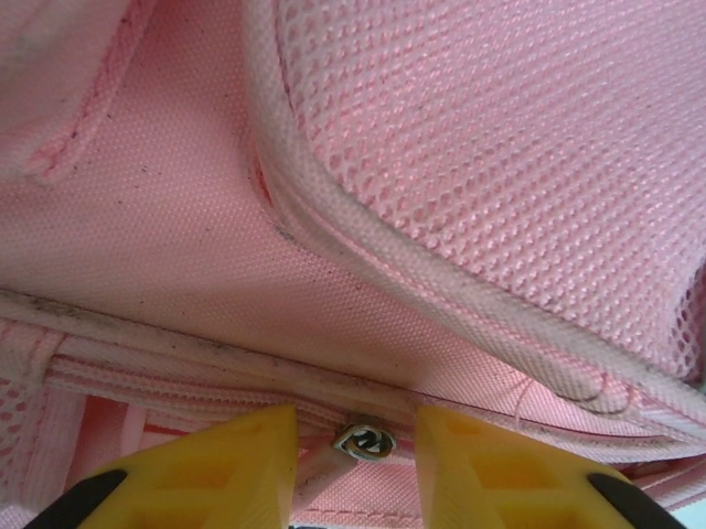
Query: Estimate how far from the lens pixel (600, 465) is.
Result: 2.6 in
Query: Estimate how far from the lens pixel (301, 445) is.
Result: 3.7 in
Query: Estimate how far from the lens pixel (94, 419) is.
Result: 3.6 in
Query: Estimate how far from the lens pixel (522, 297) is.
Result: 2.6 in
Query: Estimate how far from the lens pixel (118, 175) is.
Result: 3.0 in
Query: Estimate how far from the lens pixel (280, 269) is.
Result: 3.5 in
